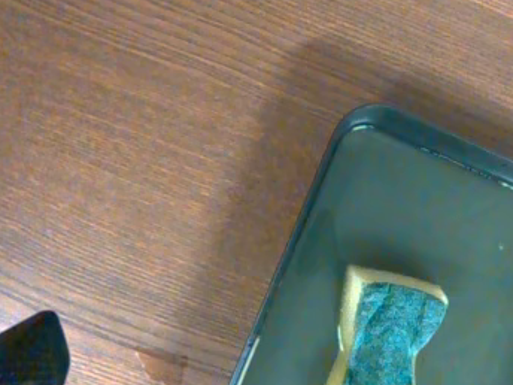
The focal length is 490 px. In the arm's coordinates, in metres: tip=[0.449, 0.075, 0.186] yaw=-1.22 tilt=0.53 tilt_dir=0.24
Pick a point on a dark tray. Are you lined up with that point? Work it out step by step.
Dark tray: pixel (428, 209)
Where the gripper would land: (286, 243)
Error right in the image ≈ 0.086 m
Error up in the image ≈ 0.020 m
Image right, in the arm's axes = (cos(yaw), sin(yaw)) = (cos(-1.22), sin(-1.22)) = (0.344, -0.939)
Image up, in the arm's axes = (-sin(yaw), cos(yaw)) = (0.939, 0.344)
Move = error right · image right + error up · image up = 0.086 · (0.344, -0.939) + 0.020 · (0.939, 0.344) = (0.048, -0.074) m
Target = tip + move = (0.449, 0.075) + (0.048, -0.074) = (0.497, 0.001) m
Distance to move = √(0.048² + (-0.074)²) = 0.088 m
Lined up (within 0.02 m)? 0.088 ≥ 0.02, so no
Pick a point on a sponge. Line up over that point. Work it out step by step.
Sponge: pixel (394, 305)
Where the gripper would land: (286, 243)
Error right in the image ≈ 0.058 m
Error up in the image ≈ -0.031 m
Image right, in the arm's axes = (cos(yaw), sin(yaw)) = (cos(-1.22), sin(-1.22)) = (0.344, -0.939)
Image up, in the arm's axes = (-sin(yaw), cos(yaw)) = (0.939, 0.344)
Move = error right · image right + error up · image up = 0.058 · (0.344, -0.939) + (-0.031) · (0.939, 0.344) = (-0.009, -0.065) m
Target = tip + move = (0.449, 0.075) + (-0.009, -0.065) = (0.440, 0.010) m
Distance to move = √((-0.009)² + (-0.065)²) = 0.066 m
Lined up before the move (within 0.02 m)? 0.066 ≥ 0.02, so no
